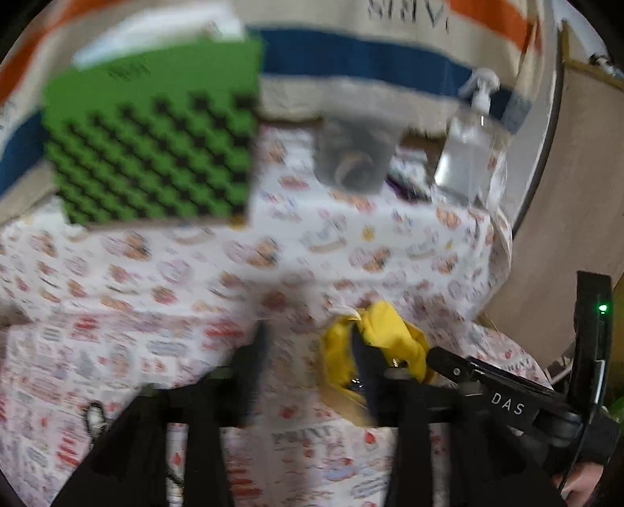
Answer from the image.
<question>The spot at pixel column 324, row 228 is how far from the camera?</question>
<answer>23.6 cm.</answer>
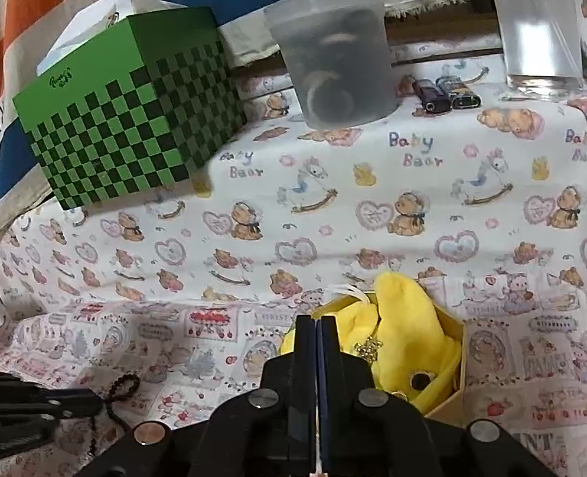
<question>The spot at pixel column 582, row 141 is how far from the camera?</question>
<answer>19.1 cm.</answer>
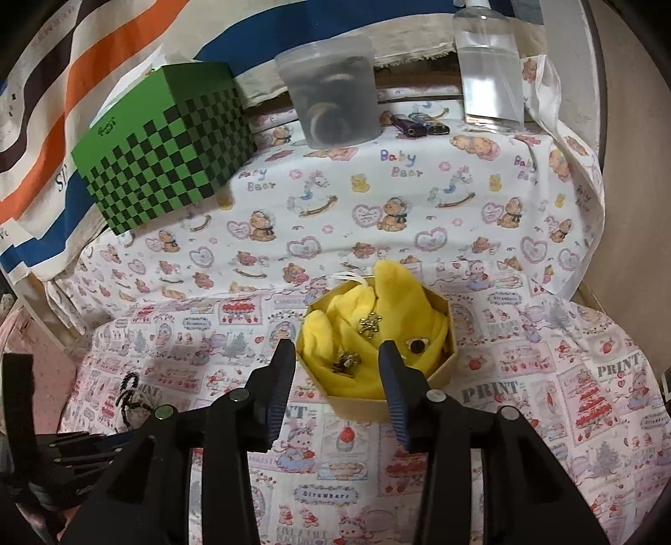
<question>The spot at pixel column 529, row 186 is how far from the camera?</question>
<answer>19.1 cm.</answer>
